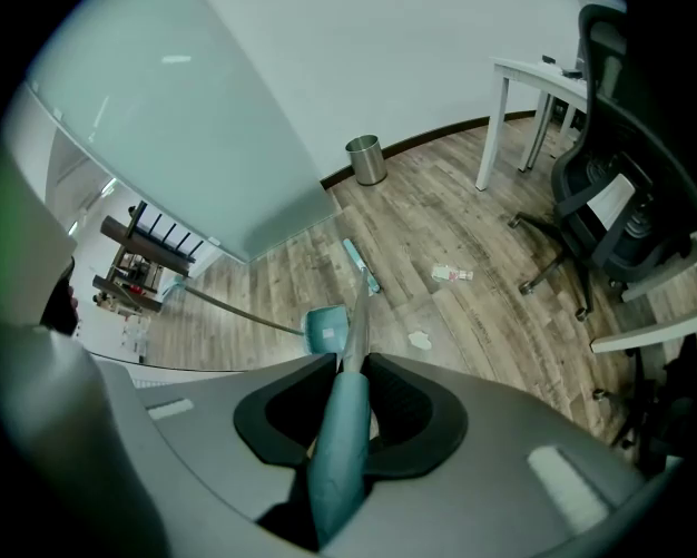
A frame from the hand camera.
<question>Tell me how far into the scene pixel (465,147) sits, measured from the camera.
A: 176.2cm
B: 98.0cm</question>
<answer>B</answer>
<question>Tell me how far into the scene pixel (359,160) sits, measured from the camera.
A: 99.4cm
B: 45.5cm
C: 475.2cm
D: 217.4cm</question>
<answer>A</answer>
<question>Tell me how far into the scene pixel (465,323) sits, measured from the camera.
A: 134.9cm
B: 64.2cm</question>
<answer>B</answer>
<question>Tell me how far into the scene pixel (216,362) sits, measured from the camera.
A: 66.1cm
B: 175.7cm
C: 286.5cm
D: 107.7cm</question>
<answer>D</answer>
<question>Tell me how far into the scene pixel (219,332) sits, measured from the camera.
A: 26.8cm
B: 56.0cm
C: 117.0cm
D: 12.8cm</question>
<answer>C</answer>
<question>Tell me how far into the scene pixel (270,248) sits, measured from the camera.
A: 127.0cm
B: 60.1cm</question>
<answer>A</answer>
